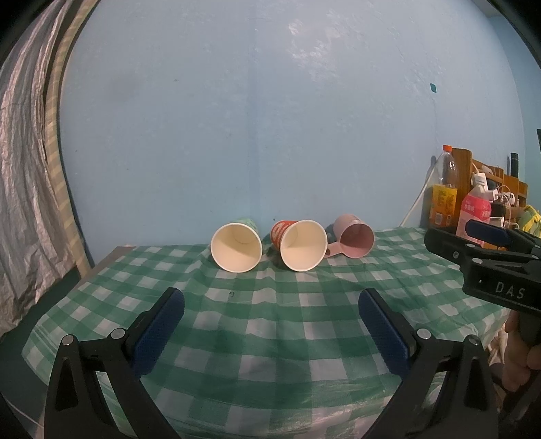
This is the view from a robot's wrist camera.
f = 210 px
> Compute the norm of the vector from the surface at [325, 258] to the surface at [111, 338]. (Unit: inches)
15.2in
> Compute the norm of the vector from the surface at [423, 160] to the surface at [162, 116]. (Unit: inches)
27.9in
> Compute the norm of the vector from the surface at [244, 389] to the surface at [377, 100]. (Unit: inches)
24.5in
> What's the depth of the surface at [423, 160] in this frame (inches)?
19.3in
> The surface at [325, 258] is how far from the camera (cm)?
39.8cm
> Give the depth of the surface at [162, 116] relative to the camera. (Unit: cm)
38.6cm
